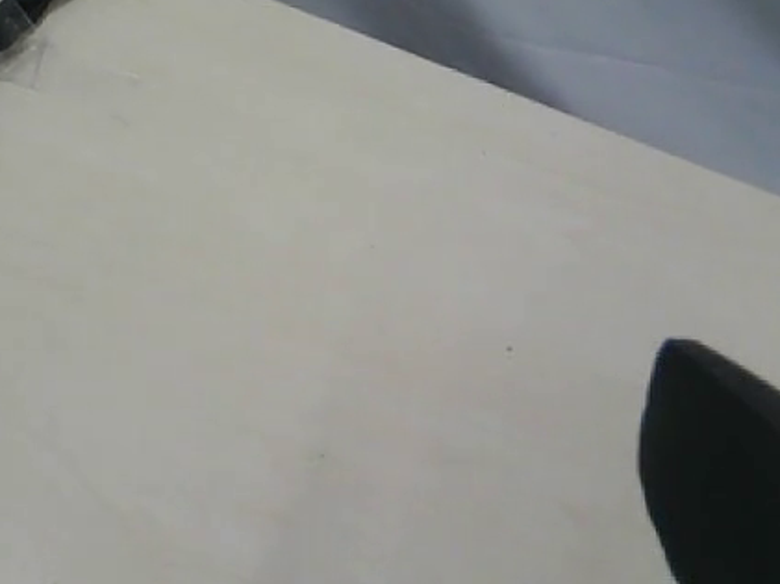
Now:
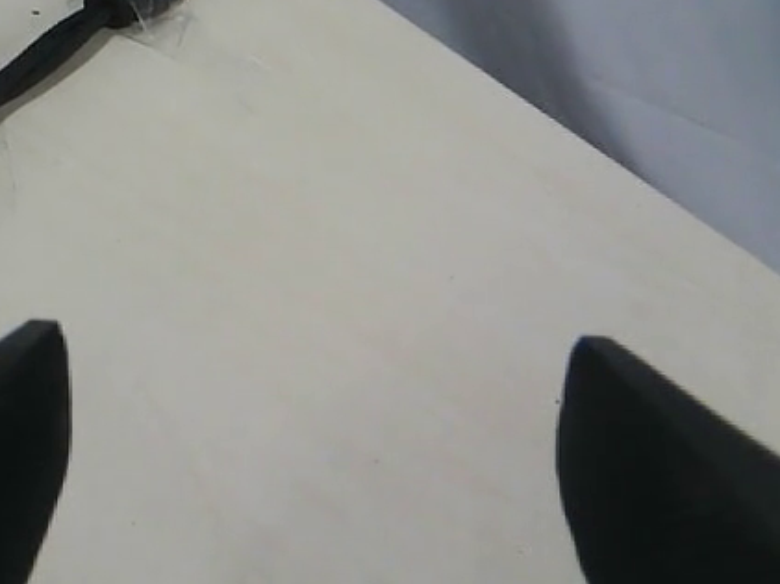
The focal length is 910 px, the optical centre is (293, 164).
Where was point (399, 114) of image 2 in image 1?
[287, 94]
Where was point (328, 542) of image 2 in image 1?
[283, 551]
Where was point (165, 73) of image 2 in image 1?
[27, 103]
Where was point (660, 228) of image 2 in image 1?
[584, 150]
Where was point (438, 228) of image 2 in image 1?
[349, 199]
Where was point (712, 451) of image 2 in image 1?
on the gripper
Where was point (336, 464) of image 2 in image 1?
[278, 465]
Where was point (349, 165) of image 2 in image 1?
[242, 155]
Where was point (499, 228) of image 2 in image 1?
[414, 185]
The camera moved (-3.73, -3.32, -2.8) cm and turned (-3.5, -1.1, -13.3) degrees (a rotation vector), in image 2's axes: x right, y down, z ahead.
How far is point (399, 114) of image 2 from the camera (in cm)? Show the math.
Match in image 1: (287, 94)
Lens distortion: small
Without the rotation = (287, 94) rotated by (3.5, 1.1, 13.3) degrees = (327, 41)
Parallax in y = 41 - 114 = -73 px
Pixels from centre = 41 - 164 = -123 px
Depth = (focal length * move down - pixels from centre * move ahead) / parallax = (910 * (-3.32) - (-123) * (-2.8)) / (-73) = (-3021.2 - 344.4) / (-73) = -3365.6 / (-73) = 46.1 cm
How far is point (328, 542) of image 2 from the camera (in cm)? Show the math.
Match in image 1: (283, 551)
Lens distortion: small
Without the rotation = (283, 551) rotated by (3.5, 1.1, 13.3) degrees = (220, 477)
Parallax in x = 220 - 328 = -108 px
Pixels from centre = 220 - 293 = -73 px
Depth = (focal length * move right - pixels from centre * move ahead) / parallax = (910 * (-3.73) - (-73) * (-2.8)) / (-108) = (-3394.3 - 204.4) / (-108) = -3598.7 / (-108) = 33.3 cm
